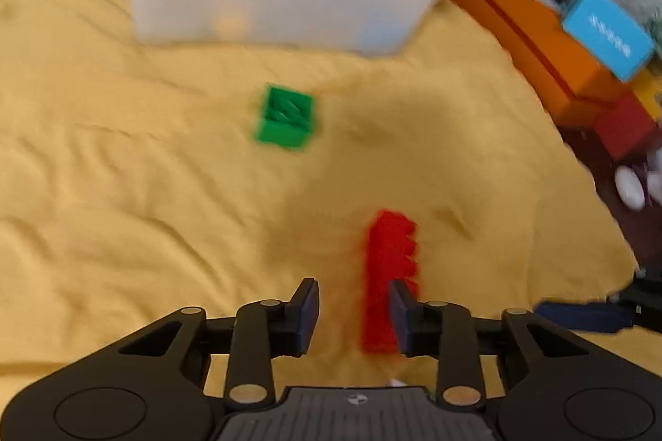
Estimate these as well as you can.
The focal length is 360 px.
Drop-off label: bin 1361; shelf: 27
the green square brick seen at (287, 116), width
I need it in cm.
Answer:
3.4
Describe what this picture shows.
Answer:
A black two-fingered gripper is held over a yellowish cloth with a red brick and a green brick on it, with a pale translucent container at the top and colourful objects off to the right.
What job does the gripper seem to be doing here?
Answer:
It seems to be getting ready to pick up a toy brick.
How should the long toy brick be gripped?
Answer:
Close the fingers gently on its two long sides so that it doesn't twist.
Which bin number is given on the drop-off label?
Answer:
The drop-off label gives bin 1361.
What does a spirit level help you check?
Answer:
Whether a surface is level
